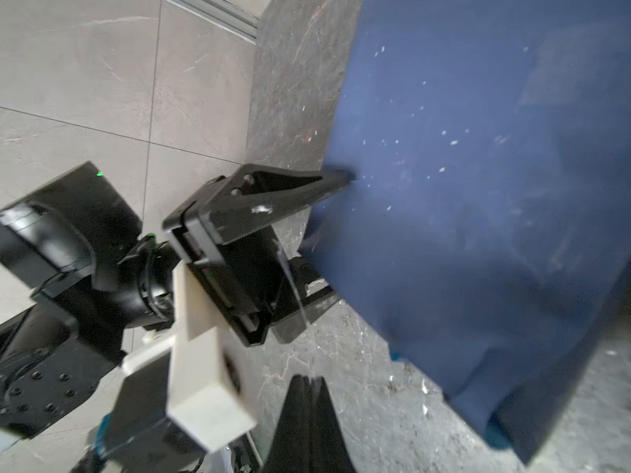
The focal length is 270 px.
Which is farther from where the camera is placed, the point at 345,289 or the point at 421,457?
the point at 421,457

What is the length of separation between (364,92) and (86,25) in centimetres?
62.4

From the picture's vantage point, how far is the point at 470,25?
99mm

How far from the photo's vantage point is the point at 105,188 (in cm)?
17.8

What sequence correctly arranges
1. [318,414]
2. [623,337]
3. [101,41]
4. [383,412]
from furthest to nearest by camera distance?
1. [101,41]
2. [383,412]
3. [623,337]
4. [318,414]

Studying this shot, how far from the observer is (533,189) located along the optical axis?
0.08 metres

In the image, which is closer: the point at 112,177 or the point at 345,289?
the point at 345,289

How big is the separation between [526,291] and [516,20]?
0.08m

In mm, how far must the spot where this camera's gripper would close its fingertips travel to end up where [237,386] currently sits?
29

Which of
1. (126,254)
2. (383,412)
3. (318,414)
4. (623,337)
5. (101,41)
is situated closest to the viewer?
(318,414)

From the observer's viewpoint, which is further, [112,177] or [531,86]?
[112,177]

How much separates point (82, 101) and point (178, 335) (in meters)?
0.59

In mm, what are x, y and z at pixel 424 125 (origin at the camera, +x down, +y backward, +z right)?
(-43, -112, 45)

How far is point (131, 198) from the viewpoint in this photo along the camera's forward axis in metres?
0.54

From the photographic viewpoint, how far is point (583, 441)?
0.392ft

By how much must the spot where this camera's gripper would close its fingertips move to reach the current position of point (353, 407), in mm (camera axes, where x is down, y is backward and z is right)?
(92, -143, 35)

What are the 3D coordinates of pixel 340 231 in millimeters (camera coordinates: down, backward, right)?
(-3, -150, 14)

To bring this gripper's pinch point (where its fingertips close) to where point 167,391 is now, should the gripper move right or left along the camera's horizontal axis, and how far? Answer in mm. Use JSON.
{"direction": "left", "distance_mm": 53}

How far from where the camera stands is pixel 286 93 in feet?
1.34

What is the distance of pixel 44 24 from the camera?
0.45 meters

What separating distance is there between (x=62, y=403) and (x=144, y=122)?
1.686 ft

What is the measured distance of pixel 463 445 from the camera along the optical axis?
160 mm

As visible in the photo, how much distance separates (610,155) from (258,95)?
534 millimetres

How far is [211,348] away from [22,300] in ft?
1.99

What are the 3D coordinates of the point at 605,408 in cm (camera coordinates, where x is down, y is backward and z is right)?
(6.8, -11.5, 12.3)

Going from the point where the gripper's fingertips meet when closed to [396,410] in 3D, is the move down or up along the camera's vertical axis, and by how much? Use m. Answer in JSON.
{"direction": "down", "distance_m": 0.072}

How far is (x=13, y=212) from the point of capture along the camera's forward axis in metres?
0.14
